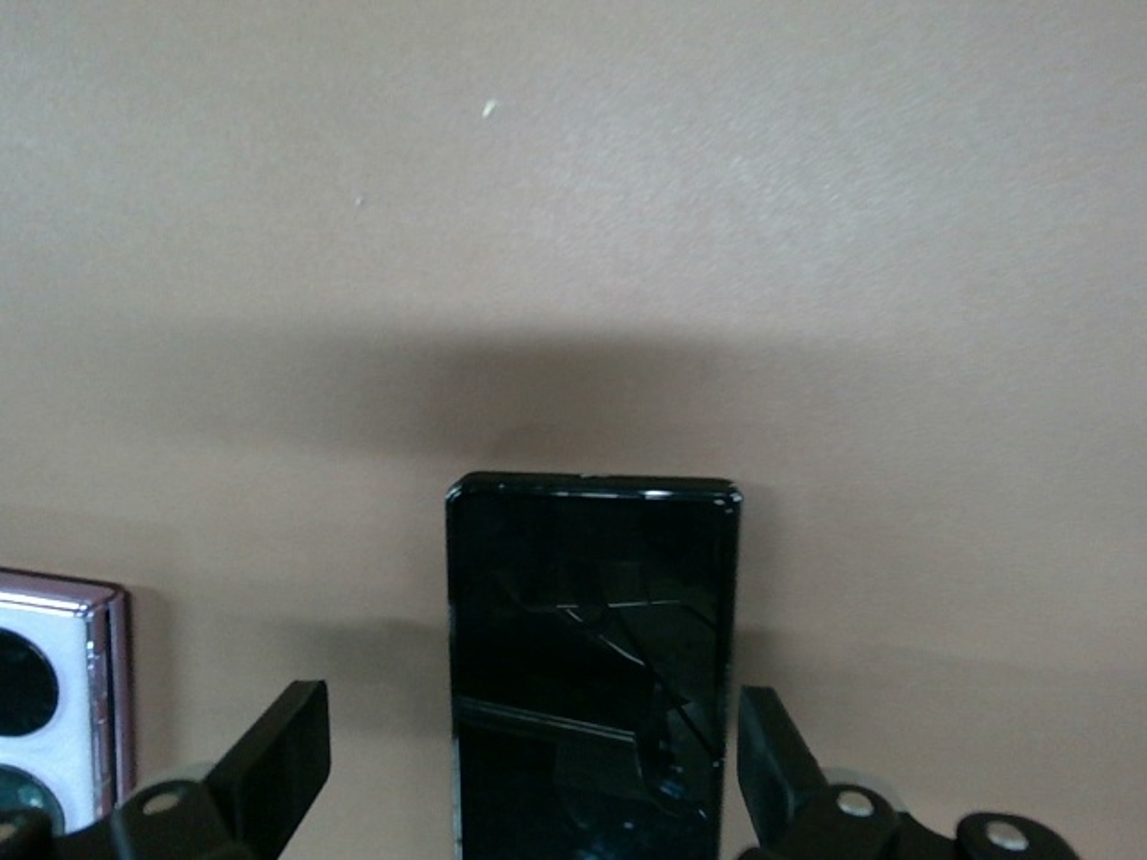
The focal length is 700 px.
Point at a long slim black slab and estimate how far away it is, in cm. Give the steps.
Location: (592, 665)
Edge pixels: (450, 665), (730, 665)
Size in the image = 730 - 450 = 280 px
True size ≈ 6.9 cm
Depth = focal length * true size / size in the image = 700 * 6.9 / 280 = 17.2 cm
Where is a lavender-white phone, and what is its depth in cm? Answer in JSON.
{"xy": [54, 688], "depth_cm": 18.0}
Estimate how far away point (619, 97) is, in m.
0.15
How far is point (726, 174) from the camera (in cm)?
15.4
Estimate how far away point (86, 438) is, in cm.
17.9
